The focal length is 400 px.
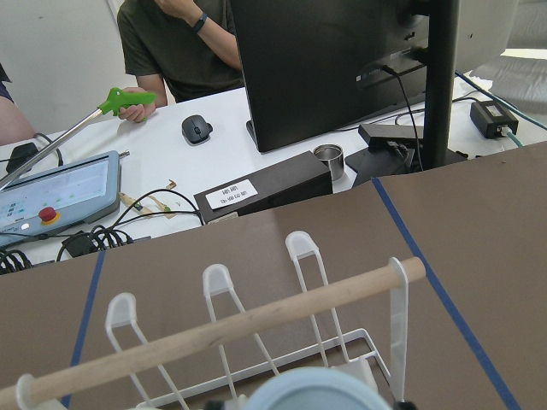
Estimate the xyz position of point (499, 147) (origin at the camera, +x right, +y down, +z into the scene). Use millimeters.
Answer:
(425, -107, 746)

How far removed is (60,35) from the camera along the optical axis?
6.622 feet

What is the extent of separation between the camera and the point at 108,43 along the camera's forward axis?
209.1 cm

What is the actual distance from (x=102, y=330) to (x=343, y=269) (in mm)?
288

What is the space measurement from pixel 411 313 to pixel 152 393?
0.271 metres

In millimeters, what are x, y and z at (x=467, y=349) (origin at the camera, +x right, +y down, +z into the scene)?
(178, 135, 365)

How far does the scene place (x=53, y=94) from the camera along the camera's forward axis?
2178 millimetres

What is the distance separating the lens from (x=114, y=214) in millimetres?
793

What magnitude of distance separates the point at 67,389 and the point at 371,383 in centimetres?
16.5

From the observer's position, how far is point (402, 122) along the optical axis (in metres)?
0.857

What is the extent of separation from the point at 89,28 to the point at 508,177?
7.033ft

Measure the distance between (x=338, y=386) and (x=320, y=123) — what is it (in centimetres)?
50.9

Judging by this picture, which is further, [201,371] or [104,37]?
[104,37]

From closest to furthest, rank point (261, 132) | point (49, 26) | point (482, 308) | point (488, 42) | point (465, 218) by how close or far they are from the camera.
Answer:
point (482, 308), point (465, 218), point (261, 132), point (488, 42), point (49, 26)

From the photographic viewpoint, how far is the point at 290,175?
2.244ft

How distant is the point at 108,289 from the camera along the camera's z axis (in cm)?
50.2

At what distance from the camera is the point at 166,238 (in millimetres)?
558

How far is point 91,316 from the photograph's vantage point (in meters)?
0.474

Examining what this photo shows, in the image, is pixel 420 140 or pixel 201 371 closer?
pixel 201 371

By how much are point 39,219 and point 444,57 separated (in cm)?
76.6

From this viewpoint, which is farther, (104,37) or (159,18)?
(104,37)

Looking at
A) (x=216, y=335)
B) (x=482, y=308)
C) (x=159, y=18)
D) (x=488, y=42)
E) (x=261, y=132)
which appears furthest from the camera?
(x=159, y=18)

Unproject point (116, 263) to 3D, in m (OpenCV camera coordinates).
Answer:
(-0.214, 0.081, 0.537)
